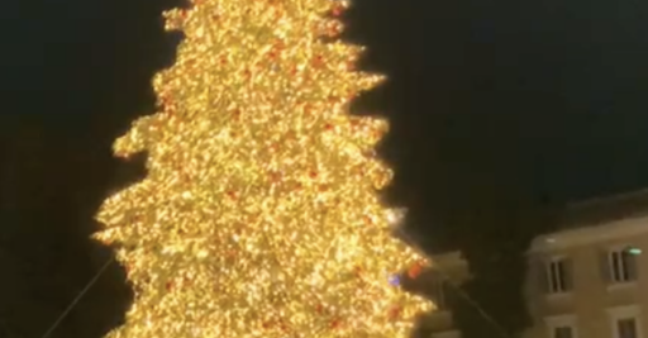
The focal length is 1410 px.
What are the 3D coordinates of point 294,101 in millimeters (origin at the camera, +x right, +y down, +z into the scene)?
(-490, -1091, 23005)

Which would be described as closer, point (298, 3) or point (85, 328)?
point (298, 3)

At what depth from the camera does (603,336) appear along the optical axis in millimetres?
47938

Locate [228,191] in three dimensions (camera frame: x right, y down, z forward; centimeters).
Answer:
(-152, 36, 2240)

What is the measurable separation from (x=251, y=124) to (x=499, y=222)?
25637mm

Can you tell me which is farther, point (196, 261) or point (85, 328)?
point (85, 328)

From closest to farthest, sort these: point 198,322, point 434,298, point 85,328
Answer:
point 198,322, point 85,328, point 434,298

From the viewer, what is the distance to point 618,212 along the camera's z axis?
4826cm

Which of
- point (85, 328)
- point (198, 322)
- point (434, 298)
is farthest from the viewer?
point (434, 298)

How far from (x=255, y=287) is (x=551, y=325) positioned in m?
29.0

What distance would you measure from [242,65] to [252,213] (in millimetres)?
2489

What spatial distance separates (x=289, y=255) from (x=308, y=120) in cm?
235

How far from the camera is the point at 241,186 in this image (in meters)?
22.4

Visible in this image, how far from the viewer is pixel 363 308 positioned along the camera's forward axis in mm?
22418

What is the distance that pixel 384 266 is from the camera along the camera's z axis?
22702 mm

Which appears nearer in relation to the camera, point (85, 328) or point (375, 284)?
point (375, 284)

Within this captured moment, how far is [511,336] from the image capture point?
46.6m

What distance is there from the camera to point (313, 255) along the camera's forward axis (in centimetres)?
2215

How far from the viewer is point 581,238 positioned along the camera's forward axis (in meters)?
48.7

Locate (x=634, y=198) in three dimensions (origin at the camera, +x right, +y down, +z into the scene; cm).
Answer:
(1046, 100, 4847)

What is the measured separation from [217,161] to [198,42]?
2.28 m

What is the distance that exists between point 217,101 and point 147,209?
210cm

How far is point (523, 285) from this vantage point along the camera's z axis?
48.0 metres
